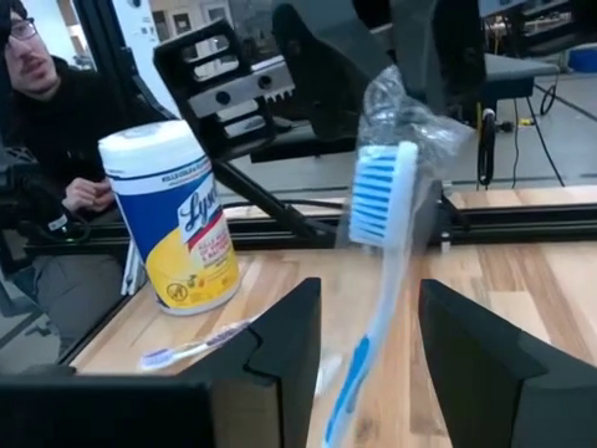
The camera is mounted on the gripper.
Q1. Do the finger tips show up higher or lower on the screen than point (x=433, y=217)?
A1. lower

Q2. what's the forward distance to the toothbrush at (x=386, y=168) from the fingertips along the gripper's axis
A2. approximately 6 mm

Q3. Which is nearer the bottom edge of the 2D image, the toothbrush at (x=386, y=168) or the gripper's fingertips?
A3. the gripper's fingertips

